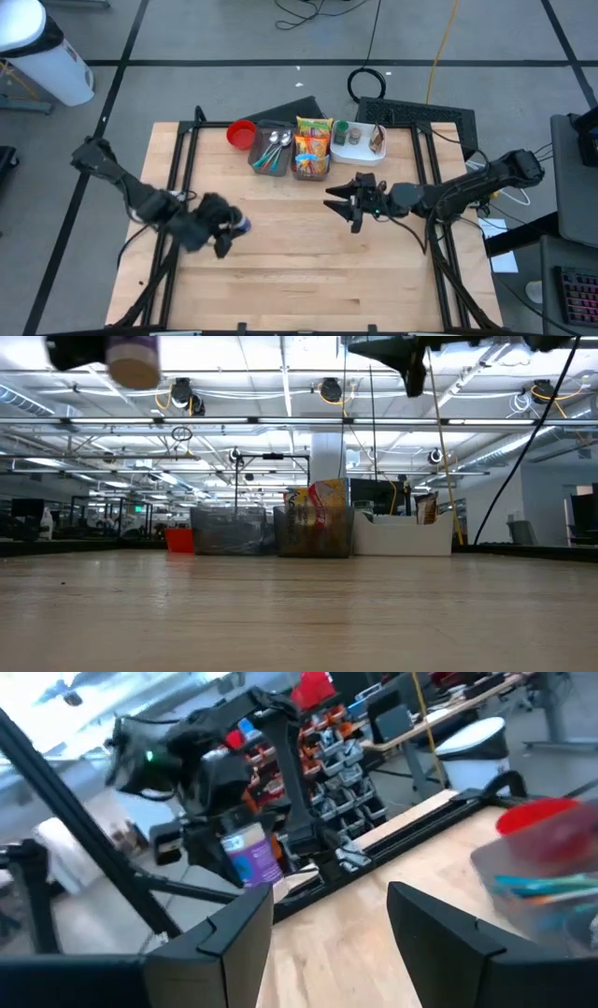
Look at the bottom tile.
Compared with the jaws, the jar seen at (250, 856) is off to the left.
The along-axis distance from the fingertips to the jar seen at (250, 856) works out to 8.3 in.
